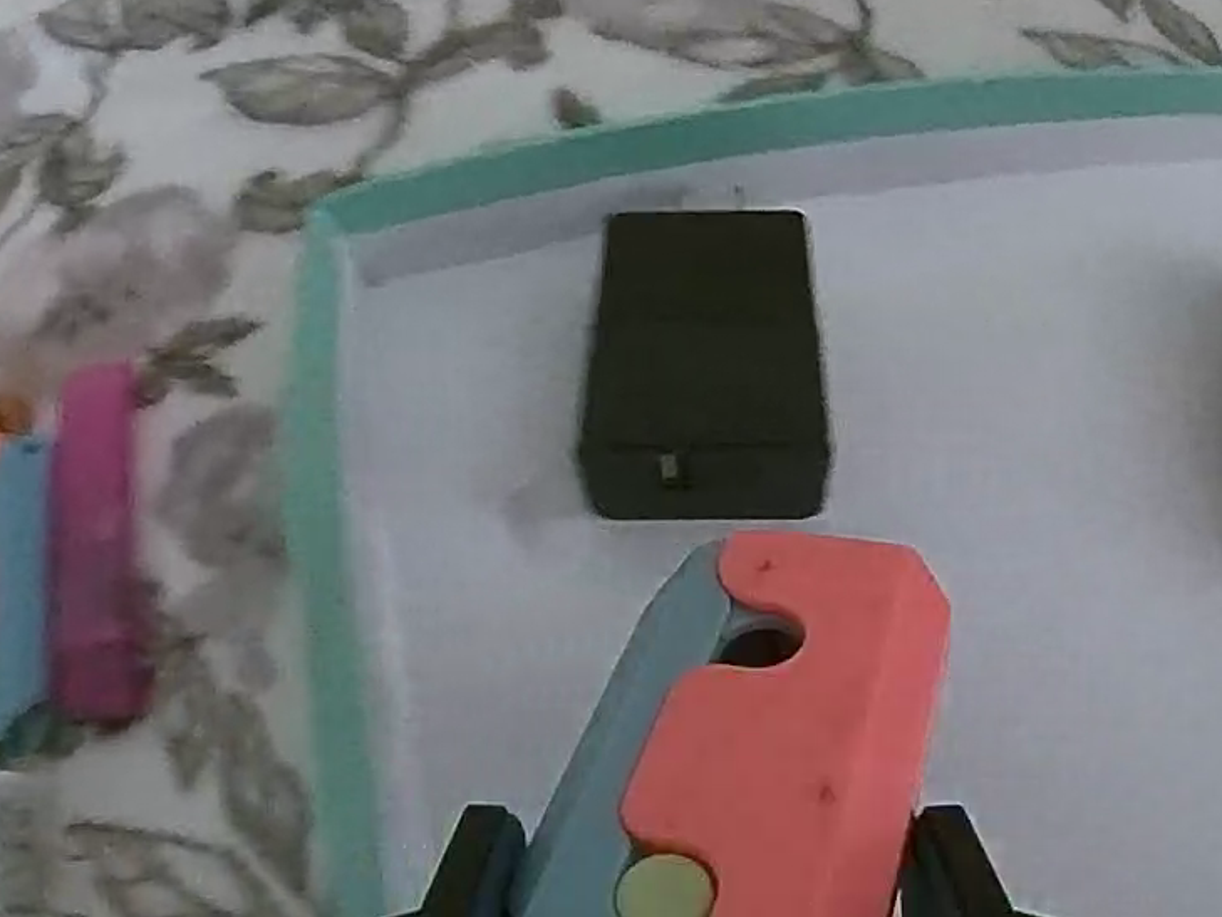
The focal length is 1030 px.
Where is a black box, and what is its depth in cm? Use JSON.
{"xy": [704, 413], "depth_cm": 16.6}
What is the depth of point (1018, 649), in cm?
18.1
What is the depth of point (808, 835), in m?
0.10
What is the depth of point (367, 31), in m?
0.23
